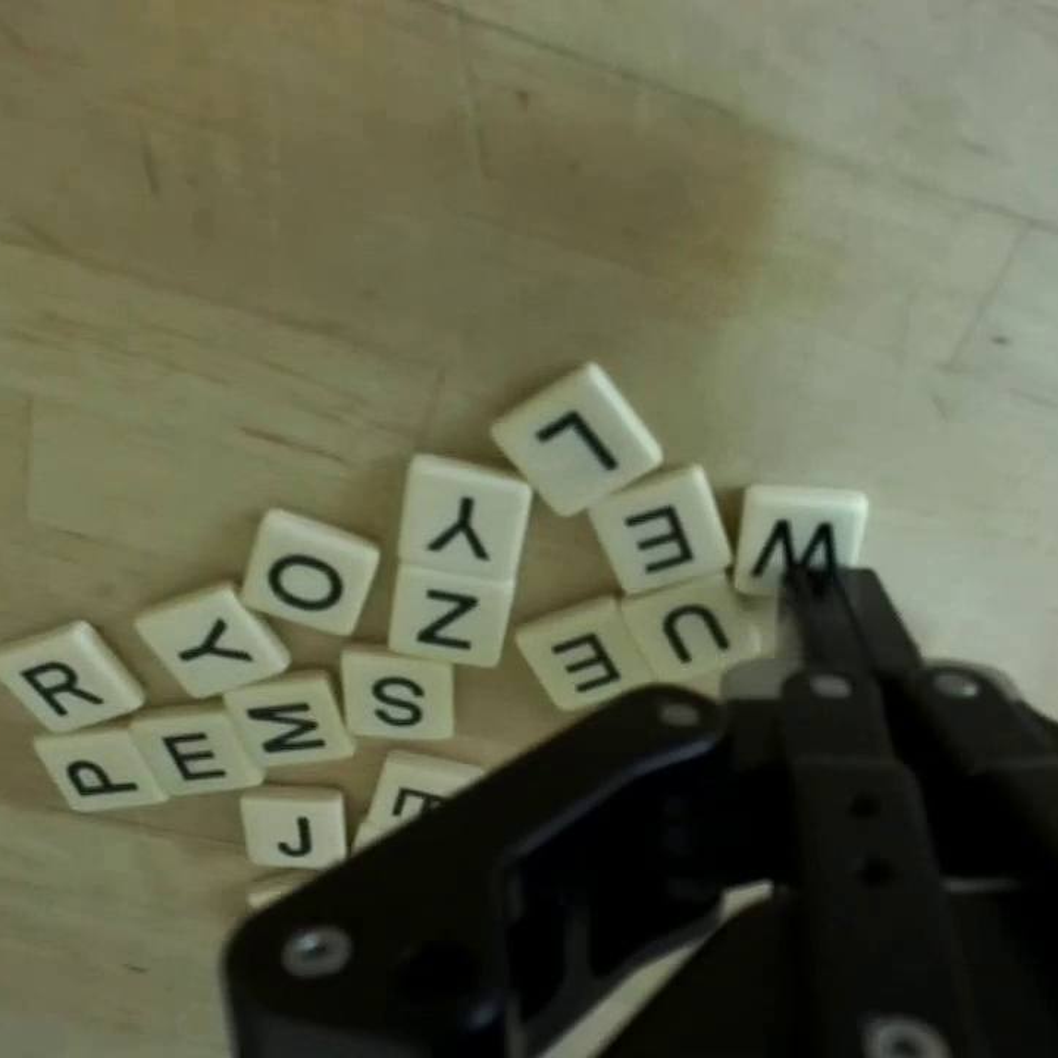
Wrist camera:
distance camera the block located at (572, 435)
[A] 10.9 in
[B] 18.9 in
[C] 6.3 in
[C] 6.3 in
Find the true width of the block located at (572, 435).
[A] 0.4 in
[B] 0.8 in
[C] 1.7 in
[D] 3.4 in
[B] 0.8 in
